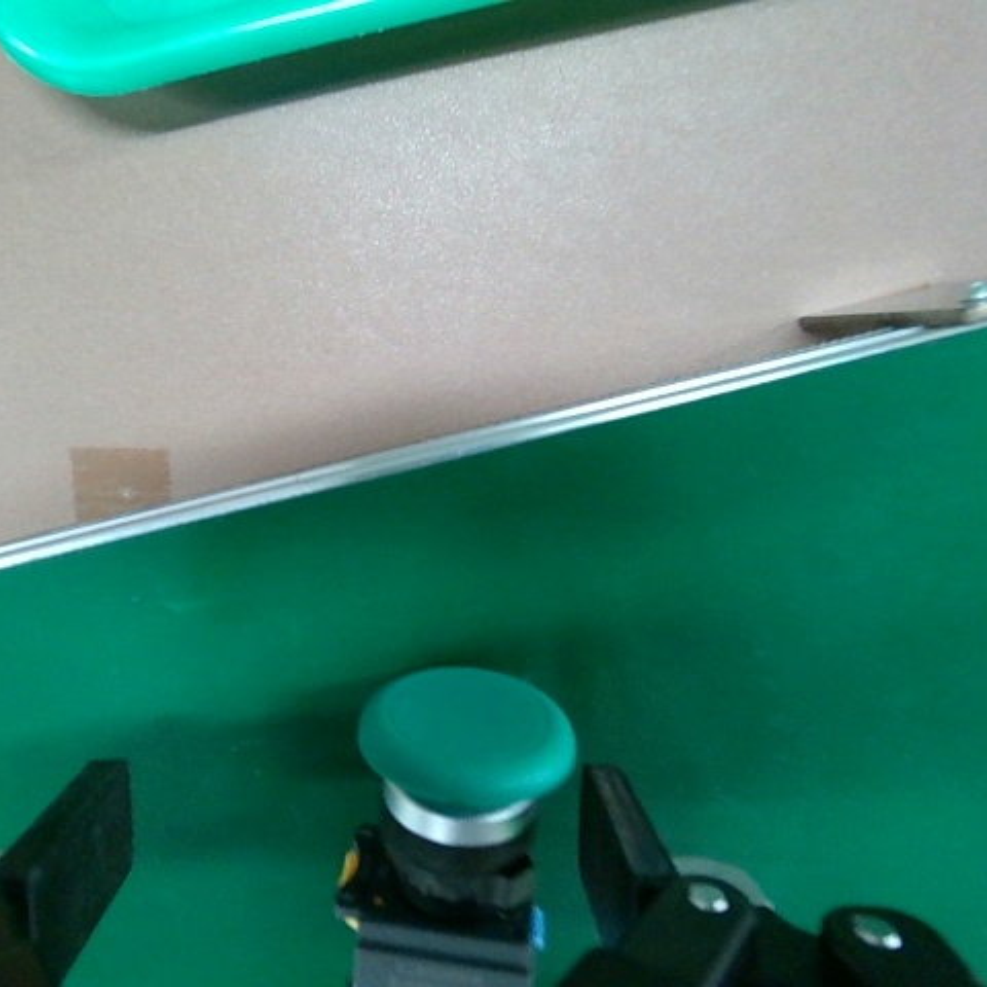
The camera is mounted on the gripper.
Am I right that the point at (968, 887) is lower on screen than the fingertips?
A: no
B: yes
B
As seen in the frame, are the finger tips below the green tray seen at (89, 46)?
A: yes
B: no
A
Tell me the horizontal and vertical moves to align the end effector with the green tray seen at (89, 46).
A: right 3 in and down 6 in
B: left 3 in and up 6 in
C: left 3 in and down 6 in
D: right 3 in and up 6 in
B
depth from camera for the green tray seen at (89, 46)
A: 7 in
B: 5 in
A
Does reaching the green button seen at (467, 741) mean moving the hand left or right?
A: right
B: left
A
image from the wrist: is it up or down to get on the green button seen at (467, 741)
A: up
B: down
A
